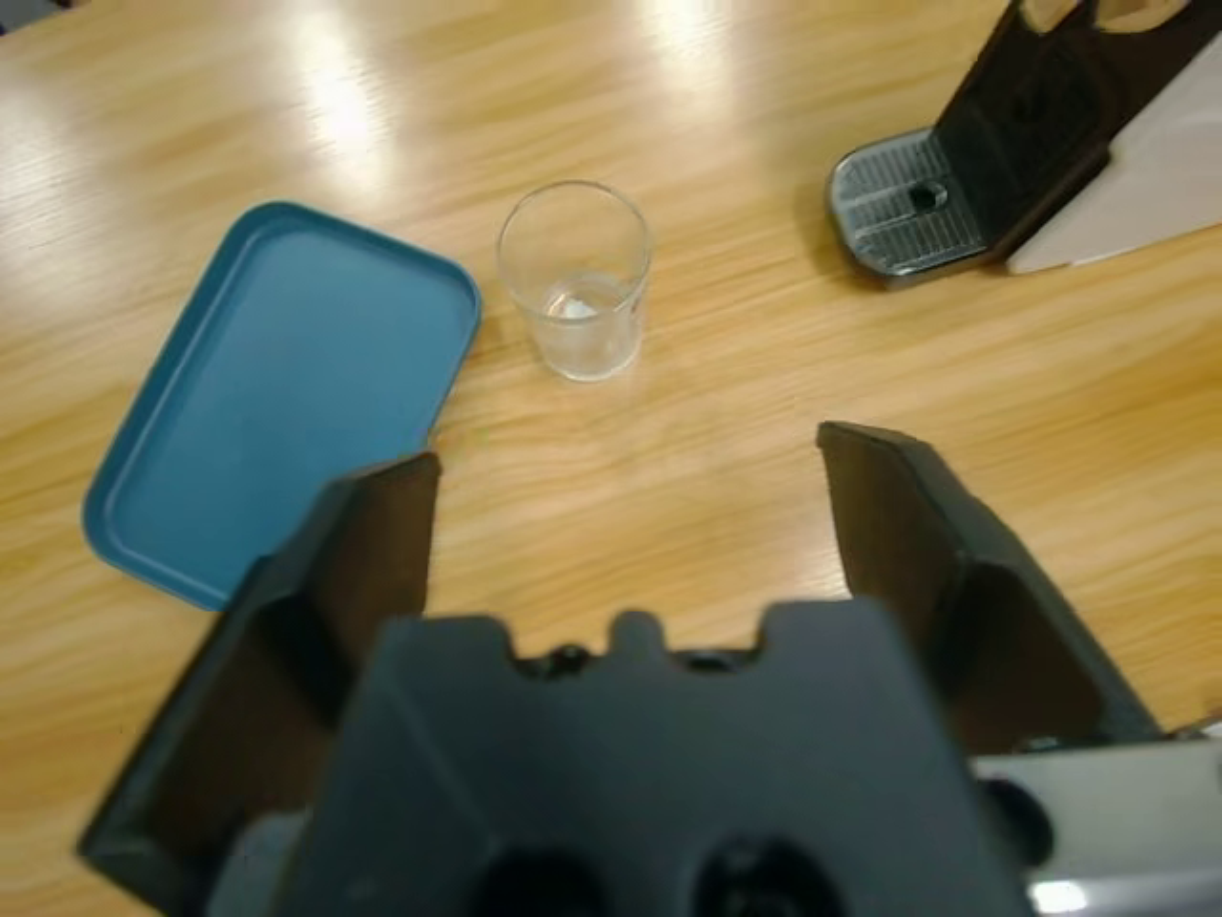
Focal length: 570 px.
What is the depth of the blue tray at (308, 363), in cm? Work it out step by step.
Actual span ≈ 24.3 cm
Opposite edges: (186, 599), (377, 236)
Span in the image = √((377 − 186)² + (599 − 236)²) = 410 px
Distance from the camera = focal length × actual span ÷ span in the image = 570 × 24.3 ÷ 410 = 33.8 cm
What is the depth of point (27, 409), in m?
0.35
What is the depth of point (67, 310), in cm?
35.7
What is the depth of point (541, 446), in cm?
33.6
